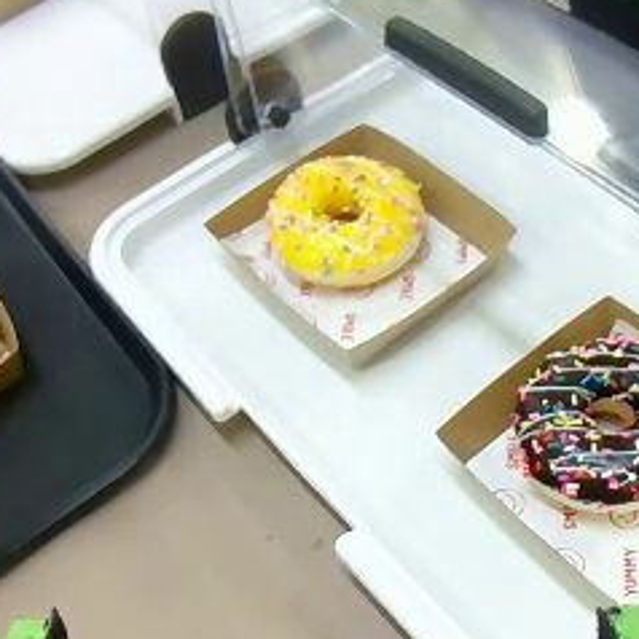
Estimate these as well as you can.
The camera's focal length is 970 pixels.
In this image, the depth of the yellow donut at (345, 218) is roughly five hundred seventy-five millimetres.
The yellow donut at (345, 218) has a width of ninety-one millimetres.
